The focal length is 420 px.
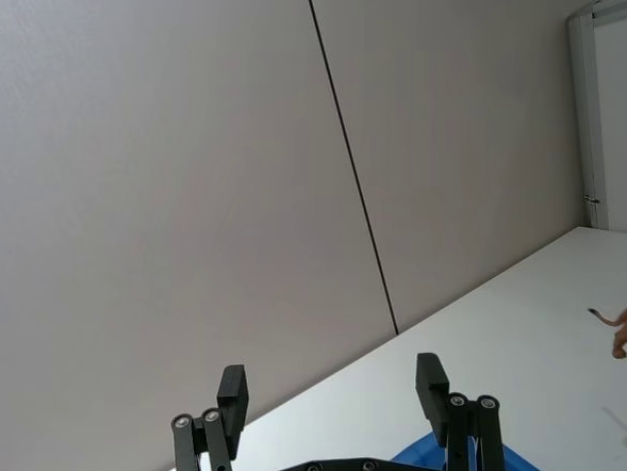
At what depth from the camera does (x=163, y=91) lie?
424mm

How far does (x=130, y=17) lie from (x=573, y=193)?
73.7cm

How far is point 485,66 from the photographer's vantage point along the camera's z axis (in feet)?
1.987

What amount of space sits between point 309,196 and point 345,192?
0.170ft

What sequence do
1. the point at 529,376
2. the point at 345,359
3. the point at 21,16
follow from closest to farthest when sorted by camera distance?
the point at 21,16, the point at 529,376, the point at 345,359

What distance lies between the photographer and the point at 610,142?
66.1cm

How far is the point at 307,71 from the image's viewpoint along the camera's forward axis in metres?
0.491

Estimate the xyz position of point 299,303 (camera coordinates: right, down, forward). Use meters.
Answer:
(-0.018, 0.086, 0.534)

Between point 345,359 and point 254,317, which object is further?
point 345,359

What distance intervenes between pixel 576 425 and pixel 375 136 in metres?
0.381

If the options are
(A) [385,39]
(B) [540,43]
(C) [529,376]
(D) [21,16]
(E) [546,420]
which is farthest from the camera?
(B) [540,43]

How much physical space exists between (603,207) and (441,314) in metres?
0.356

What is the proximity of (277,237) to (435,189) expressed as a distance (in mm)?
249

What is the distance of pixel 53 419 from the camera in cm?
42.1

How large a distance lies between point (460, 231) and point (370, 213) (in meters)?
0.167

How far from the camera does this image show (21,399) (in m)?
0.405

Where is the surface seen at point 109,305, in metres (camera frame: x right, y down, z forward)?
(-0.211, 0.072, 0.431)

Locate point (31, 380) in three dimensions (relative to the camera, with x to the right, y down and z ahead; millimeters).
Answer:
(-277, 143, 407)

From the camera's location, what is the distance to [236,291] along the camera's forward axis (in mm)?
494

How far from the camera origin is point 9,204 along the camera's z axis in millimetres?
379

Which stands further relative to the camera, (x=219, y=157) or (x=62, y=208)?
(x=219, y=157)

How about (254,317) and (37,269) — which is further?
(254,317)

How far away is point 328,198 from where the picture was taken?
529 millimetres
